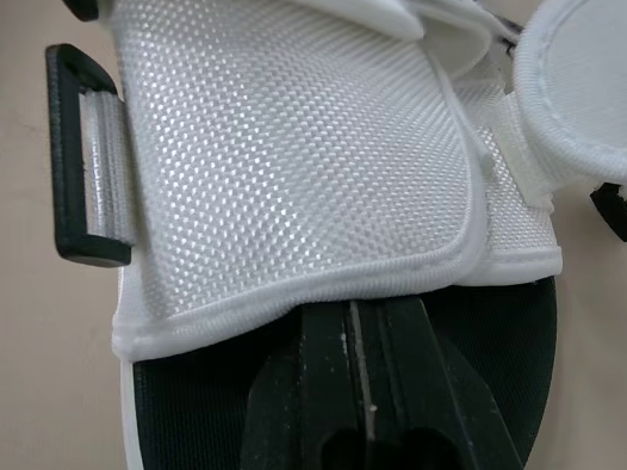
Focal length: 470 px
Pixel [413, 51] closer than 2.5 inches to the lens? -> No
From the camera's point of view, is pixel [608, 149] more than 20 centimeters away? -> No
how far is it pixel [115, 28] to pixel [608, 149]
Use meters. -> Approx. 0.092 meters
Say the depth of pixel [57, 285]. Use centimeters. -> Approx. 11.1 centimeters
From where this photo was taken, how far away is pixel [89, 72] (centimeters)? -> Approx. 7.9 centimeters
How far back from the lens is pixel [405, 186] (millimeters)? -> Approx. 84 millimeters
